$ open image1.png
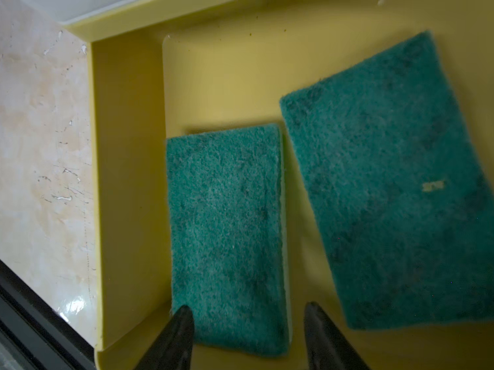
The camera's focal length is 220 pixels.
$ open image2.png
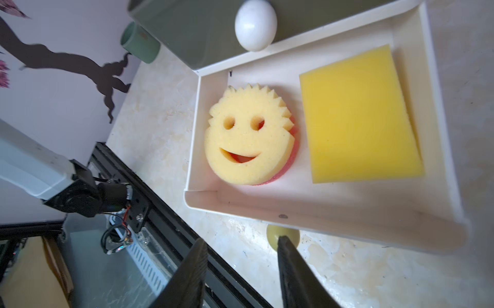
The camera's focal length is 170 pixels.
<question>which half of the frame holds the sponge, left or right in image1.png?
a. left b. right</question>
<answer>b. right</answer>
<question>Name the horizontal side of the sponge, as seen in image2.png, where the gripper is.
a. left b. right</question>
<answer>a. left</answer>
